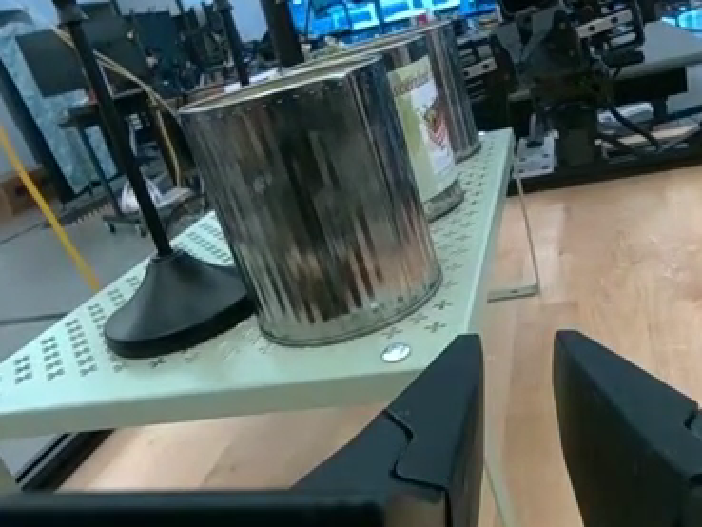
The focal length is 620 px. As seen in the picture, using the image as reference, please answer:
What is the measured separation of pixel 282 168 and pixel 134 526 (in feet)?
0.556

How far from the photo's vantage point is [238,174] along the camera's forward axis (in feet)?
0.679

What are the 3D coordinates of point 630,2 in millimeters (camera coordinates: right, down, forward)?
(247, -232, 506)

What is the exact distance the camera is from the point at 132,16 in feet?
15.042

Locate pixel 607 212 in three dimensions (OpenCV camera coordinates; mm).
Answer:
(268, -53, 609)

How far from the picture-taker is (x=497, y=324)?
18.64 inches

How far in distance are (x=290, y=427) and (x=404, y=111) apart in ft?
0.804

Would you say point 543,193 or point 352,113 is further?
point 543,193

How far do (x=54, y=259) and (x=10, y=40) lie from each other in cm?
181.0

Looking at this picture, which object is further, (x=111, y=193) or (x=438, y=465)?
(x=111, y=193)

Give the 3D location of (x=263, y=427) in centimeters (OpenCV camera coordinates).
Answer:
(-5.9, 11.5, 45.2)

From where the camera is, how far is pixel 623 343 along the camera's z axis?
39.7cm

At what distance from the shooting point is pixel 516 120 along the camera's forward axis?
101.9 centimetres

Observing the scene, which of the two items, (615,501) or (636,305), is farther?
(636,305)

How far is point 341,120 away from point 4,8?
223.82 inches

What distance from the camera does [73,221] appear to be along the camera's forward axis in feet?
17.324

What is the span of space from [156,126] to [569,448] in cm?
474.7

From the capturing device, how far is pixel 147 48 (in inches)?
181.73

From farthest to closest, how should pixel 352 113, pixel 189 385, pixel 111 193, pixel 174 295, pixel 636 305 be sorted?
pixel 111 193 > pixel 636 305 > pixel 174 295 > pixel 189 385 > pixel 352 113

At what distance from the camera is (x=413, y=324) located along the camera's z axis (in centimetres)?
22.1

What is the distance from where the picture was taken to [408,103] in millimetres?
298

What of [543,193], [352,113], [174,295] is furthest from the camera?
[543,193]

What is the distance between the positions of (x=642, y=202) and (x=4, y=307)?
3844 mm
